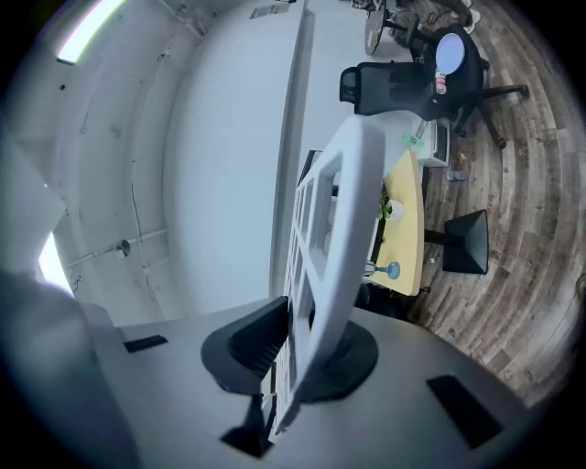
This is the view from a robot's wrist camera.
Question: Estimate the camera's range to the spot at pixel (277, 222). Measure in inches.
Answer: 51.6 in.

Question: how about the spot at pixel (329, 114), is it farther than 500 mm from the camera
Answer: Yes.

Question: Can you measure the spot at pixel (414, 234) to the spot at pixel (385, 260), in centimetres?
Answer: 21.1 cm.

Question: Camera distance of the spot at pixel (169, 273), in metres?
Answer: 1.599 m.

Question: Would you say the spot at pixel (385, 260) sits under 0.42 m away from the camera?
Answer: No.

